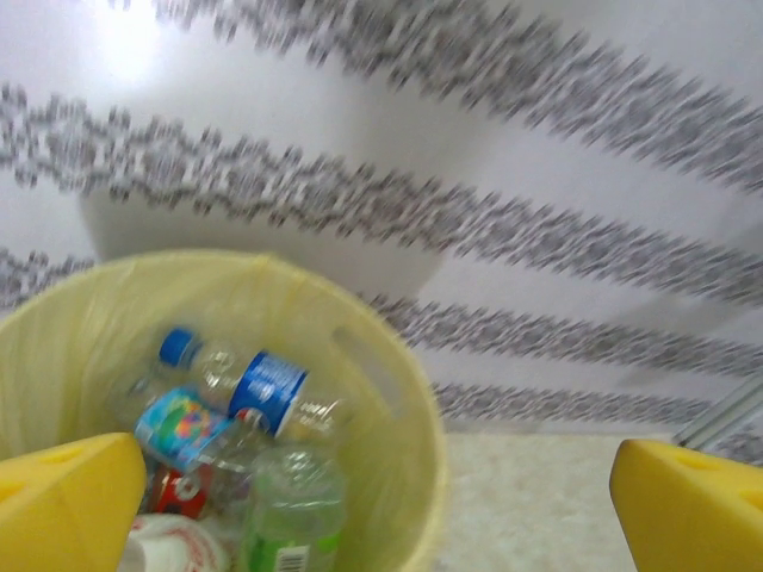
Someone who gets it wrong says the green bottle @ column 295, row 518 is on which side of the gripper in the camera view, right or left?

right

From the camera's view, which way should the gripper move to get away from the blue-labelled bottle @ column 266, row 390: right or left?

right

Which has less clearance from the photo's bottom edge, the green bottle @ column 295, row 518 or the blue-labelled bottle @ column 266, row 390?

the green bottle

